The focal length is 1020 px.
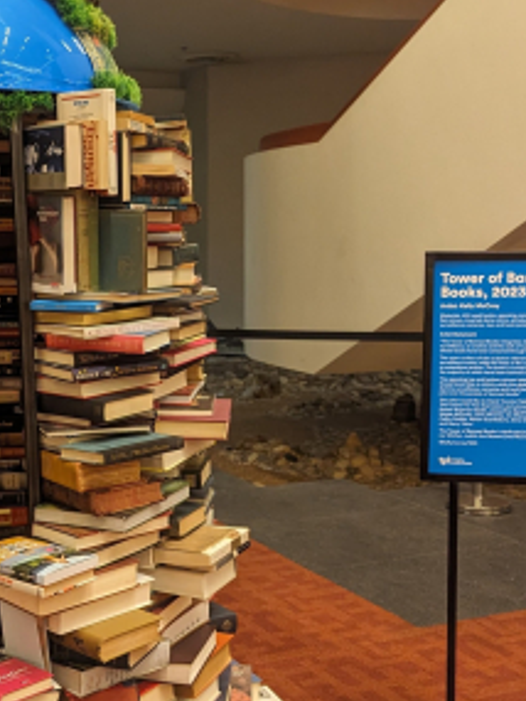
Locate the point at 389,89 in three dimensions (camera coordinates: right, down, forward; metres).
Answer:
(0.72, -1.52, 6.06)

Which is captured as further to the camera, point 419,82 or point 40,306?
point 419,82

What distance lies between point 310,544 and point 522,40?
2.63m

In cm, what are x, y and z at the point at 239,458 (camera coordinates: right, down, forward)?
(-18, 78, 743)

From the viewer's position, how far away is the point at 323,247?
6.95m

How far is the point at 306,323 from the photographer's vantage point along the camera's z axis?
24.0 ft

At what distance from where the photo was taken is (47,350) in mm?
2266

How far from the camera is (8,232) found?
285 cm

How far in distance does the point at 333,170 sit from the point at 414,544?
2.76m

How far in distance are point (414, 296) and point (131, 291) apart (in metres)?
4.06

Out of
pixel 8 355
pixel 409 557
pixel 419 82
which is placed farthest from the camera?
pixel 419 82

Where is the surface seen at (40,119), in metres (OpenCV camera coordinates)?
(-0.50, -0.52, 2.25)

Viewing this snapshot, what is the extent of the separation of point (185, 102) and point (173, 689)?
42.8 feet

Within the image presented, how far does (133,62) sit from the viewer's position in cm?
1308

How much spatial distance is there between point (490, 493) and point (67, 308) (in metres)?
4.17

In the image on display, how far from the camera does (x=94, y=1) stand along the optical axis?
2549 mm

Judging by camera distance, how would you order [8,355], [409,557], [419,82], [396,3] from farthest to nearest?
[396,3], [419,82], [409,557], [8,355]

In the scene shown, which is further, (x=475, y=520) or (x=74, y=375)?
(x=475, y=520)

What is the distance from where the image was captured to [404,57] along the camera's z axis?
5.87 m

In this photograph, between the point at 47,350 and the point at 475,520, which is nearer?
the point at 47,350

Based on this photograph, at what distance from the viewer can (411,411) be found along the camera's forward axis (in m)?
8.72

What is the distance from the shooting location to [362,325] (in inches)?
262

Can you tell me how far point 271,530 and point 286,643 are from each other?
1.45 meters
